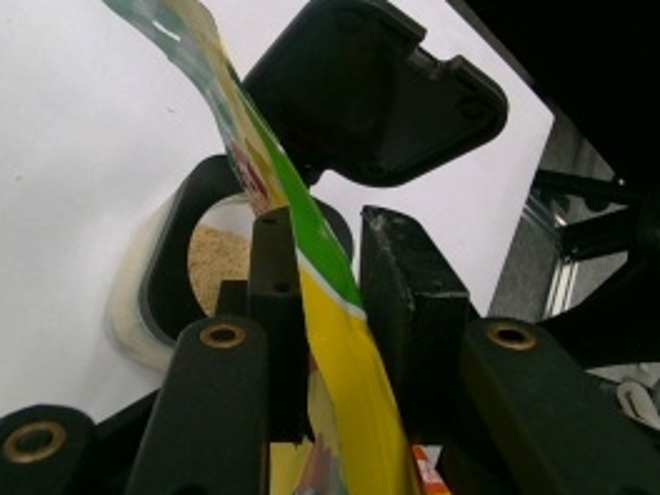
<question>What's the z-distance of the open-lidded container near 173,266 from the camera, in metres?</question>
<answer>The depth of the open-lidded container near 173,266 is 0.184 m.</answer>
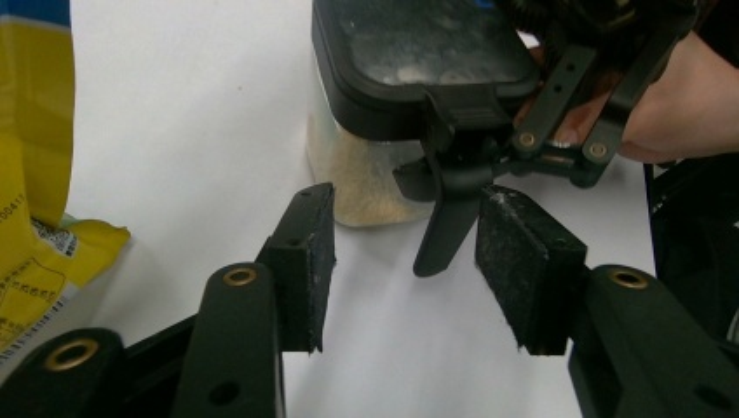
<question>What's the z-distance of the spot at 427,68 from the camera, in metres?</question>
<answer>The depth of the spot at 427,68 is 0.129 m.</answer>
